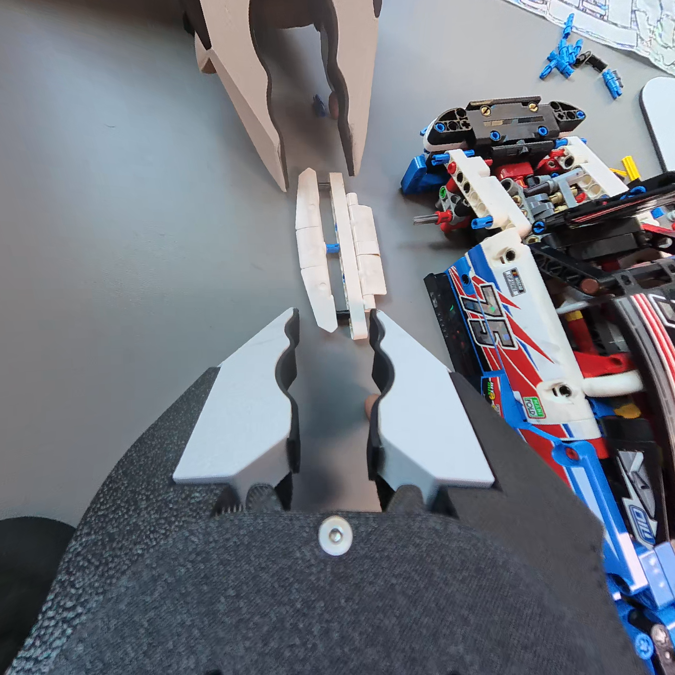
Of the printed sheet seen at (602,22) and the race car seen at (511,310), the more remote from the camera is the printed sheet.
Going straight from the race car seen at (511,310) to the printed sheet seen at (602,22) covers 32.7 centimetres.
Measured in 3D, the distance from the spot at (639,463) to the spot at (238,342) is 17.5 centimetres.
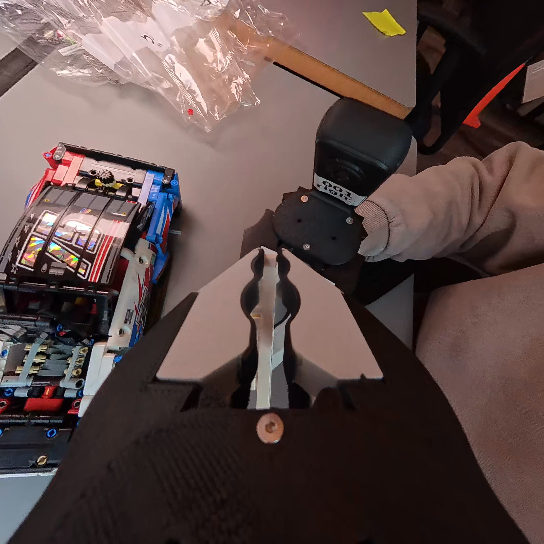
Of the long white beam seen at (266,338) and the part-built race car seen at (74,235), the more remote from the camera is the part-built race car.
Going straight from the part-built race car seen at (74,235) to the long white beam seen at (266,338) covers 17.1 centimetres.
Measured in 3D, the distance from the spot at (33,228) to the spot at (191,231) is 13.5 centimetres.
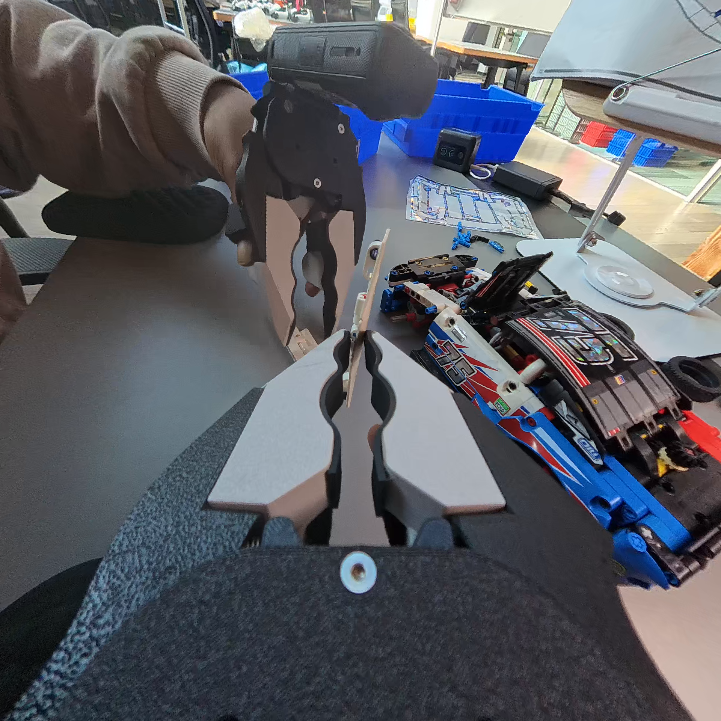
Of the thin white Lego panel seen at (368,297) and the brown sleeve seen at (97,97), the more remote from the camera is the brown sleeve.
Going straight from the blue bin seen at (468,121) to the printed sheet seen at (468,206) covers 25.7 centimetres.
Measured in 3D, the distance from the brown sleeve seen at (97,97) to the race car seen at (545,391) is 38.7 centimetres.
